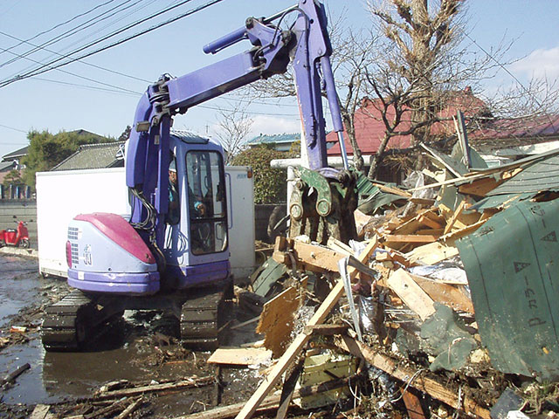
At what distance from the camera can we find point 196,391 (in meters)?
5.35

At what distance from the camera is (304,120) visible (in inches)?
222

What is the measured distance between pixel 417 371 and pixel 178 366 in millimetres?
3224

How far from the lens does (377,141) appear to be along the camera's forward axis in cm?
1741

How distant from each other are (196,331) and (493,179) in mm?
3918

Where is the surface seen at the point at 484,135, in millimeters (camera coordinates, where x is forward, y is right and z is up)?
(12352, 4982, 1795)

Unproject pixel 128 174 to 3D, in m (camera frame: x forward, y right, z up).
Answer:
(6.95, -2.06, 0.48)

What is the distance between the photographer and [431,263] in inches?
223

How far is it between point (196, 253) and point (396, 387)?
347cm

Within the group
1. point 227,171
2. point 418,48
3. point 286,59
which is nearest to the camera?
point 286,59

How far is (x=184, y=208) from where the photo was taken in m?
6.73

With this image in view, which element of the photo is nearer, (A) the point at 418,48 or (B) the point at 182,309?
(B) the point at 182,309

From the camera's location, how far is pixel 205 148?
23.3 feet

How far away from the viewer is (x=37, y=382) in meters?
5.70

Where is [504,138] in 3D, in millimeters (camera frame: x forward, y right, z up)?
(12977, 5748, 1819)

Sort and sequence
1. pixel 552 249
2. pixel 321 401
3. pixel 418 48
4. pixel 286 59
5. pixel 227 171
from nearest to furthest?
pixel 552 249
pixel 321 401
pixel 286 59
pixel 227 171
pixel 418 48

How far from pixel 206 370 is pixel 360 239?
2.80 m

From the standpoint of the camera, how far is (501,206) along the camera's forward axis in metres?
4.97

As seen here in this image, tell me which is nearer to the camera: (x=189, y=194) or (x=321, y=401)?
(x=321, y=401)

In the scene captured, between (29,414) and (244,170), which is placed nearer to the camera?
(29,414)

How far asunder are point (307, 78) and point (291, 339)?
9.22 feet

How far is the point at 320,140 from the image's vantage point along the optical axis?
551 centimetres

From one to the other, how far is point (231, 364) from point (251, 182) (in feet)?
17.0
